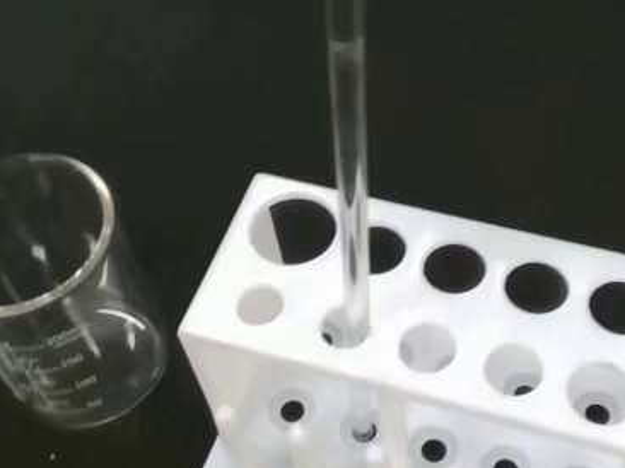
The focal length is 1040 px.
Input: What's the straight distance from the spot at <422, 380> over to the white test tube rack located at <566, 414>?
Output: 45 millimeters
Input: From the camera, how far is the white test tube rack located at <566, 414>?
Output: 316 millimeters
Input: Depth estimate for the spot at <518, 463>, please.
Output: 396 millimeters
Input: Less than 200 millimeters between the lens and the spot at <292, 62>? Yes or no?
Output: no
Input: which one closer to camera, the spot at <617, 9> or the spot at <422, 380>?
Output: the spot at <422, 380>
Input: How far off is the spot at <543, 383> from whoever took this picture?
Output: 323 millimeters
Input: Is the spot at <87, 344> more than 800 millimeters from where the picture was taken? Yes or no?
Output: no
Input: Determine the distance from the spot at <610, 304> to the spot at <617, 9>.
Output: 239 millimeters
